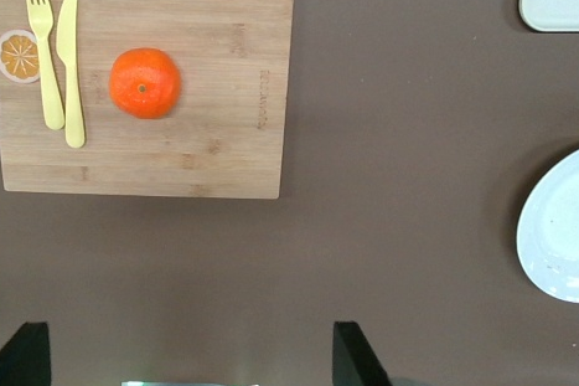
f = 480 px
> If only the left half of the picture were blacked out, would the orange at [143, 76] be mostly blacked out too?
Yes
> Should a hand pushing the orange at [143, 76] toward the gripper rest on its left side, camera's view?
Yes
